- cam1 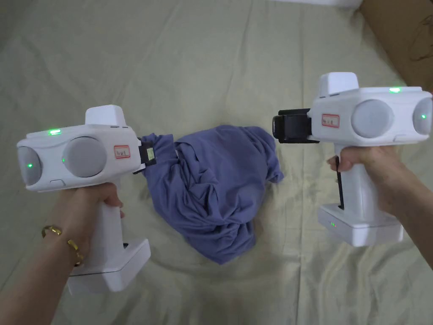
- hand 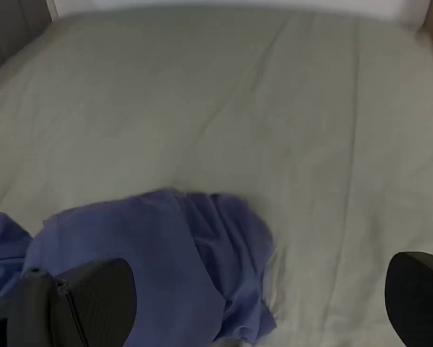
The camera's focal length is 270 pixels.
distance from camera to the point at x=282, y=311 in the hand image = 9 in.
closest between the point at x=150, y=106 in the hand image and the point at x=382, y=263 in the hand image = The point at x=382, y=263 in the hand image.
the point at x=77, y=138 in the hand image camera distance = 16 in.
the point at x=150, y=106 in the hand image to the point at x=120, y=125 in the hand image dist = 2 in.
